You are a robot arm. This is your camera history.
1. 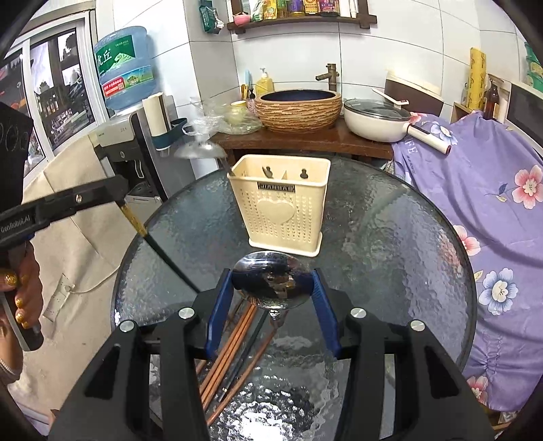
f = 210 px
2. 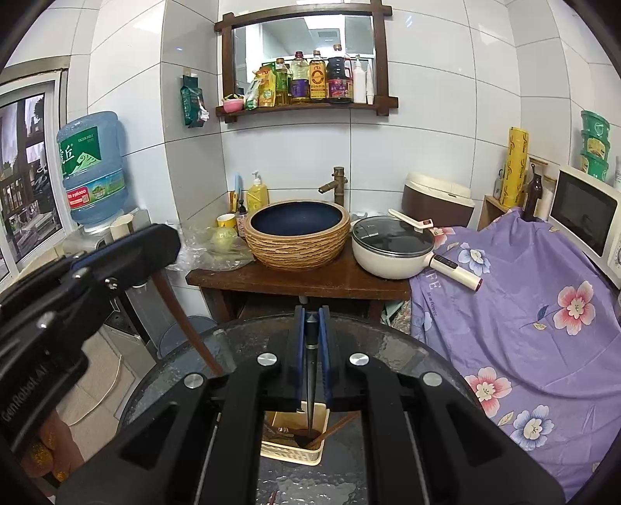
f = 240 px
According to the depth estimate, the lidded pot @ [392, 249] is 68.5 centimetres from the camera.
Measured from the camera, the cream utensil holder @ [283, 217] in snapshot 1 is 32.2 centimetres away.
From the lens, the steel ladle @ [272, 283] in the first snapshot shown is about 11.3 centimetres away.
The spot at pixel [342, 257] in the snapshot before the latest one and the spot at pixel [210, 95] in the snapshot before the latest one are 92.6 centimetres apart.
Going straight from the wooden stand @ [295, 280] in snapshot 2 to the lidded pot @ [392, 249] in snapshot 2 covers 32.5 centimetres.
